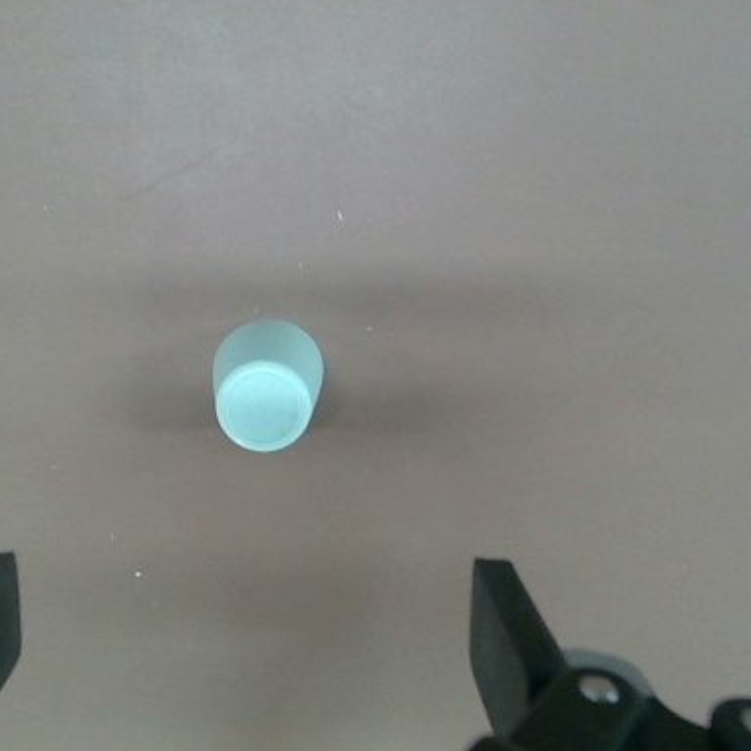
[request] how far in front of the tool tip is the light blue cup seen at (269, 364), along the approach
In meters, please. Leave out the unit.
[reply] 0.284
